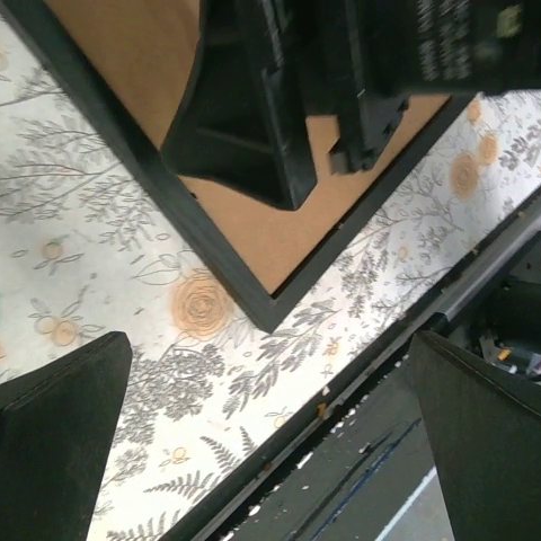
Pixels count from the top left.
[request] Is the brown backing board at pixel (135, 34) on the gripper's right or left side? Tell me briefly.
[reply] Left, judging by the image.
